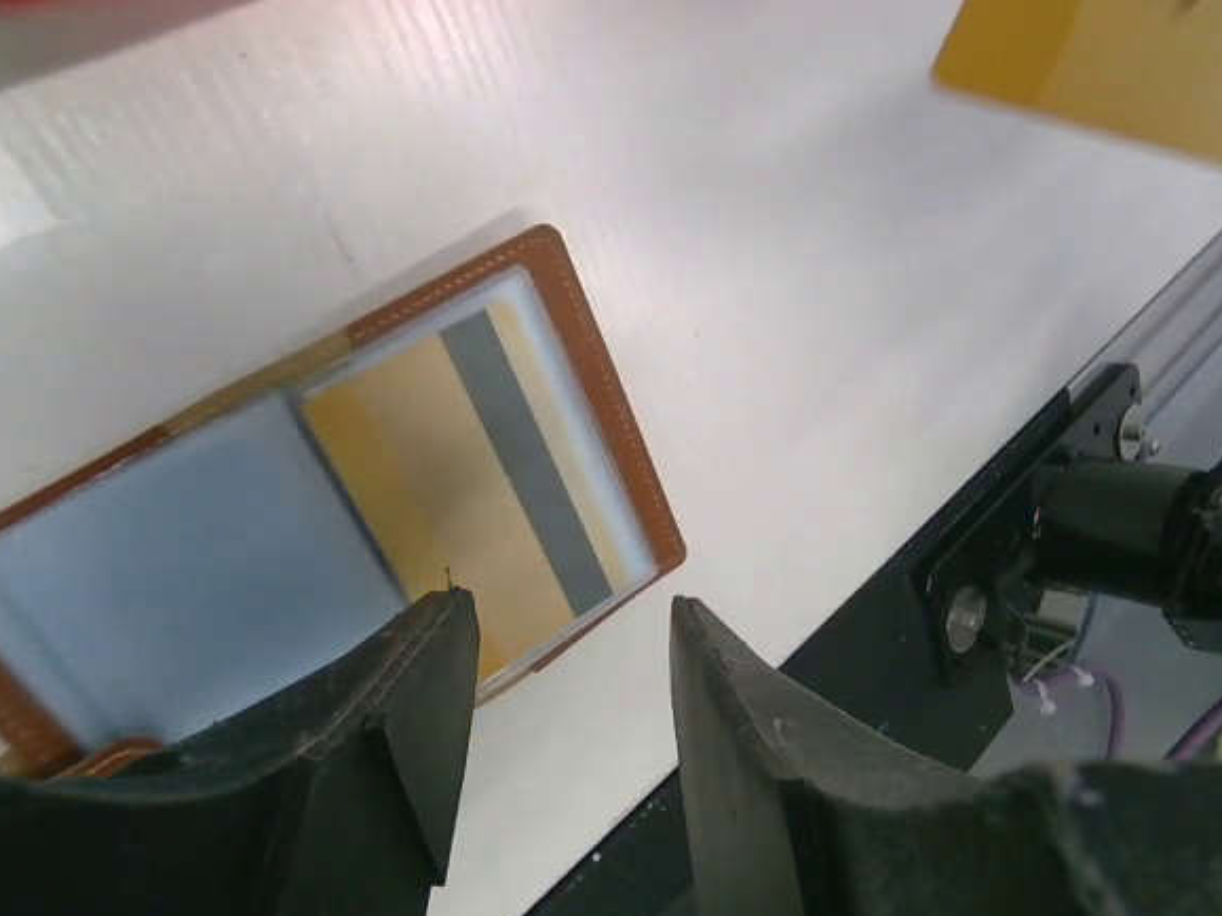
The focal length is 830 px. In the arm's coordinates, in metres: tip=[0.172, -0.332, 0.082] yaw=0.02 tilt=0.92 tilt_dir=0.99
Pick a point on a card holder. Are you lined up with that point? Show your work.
Card holder: pixel (450, 442)
Where the gripper would land, going straight down: (424, 545)
Offset right in the image: about 0.006 m
Offset up in the image: about 0.024 m
Image right, in the arm's axes = (cos(yaw), sin(yaw)) = (cos(0.02), sin(0.02)) = (1.000, 0.020)
Image up, in the arm's axes = (-sin(yaw), cos(yaw)) = (-0.020, 1.000)
Move = offset right * image right + offset up * image up = 0.006 * (1.000, 0.020) + 0.024 * (-0.020, 1.000) = (0.006, 0.024) m
Target = tip + move = (0.172, -0.332) + (0.006, 0.024) = (0.178, -0.308) m
Distance to move = sqrt(0.006^2 + 0.024^2) = 0.025 m
Lined up (within 0.02 m)? 0.025 >= 0.02, so no
